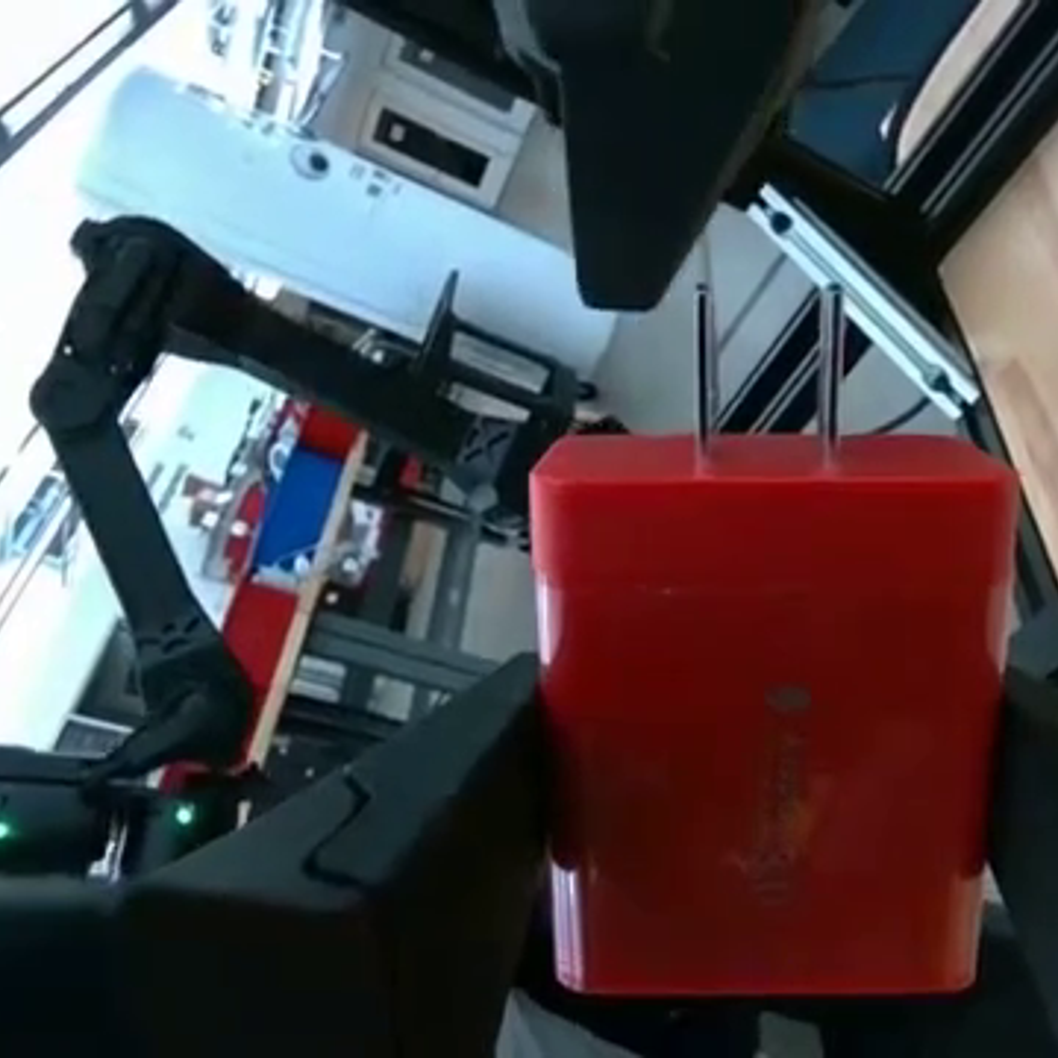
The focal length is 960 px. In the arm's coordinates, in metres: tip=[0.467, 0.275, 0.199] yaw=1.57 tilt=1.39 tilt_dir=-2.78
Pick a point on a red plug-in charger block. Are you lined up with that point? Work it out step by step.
Red plug-in charger block: at (774, 736)
Spot straight below the gripper: right of the image
Offset right in the image ≈ 0.010 m (measured in the arm's xy plane; from this camera angle, the point appears left of the landing spot)
Offset up in the image ≈ -0.013 m
Image right, in the arm's axes = (cos(yaw), sin(yaw)) = (cos(1.57), sin(1.57)) = (0.001, 1.000)
Image up, in the arm's axes = (-sin(yaw), cos(yaw)) = (-1.000, 0.001)
Move = offset right * image right + offset up * image up = 0.010 * (0.001, 1.000) + (-0.013) * (-1.000, 0.001) = (0.013, 0.010) m
Goal = tip + move = (0.467, 0.275) + (0.013, 0.010) = (0.480, 0.285) m
Distance to move = sqrt(0.013^2 + 0.010^2) = 0.016 m
Lined up (within 0.02 m)? 0.016 < 0.02, so yes
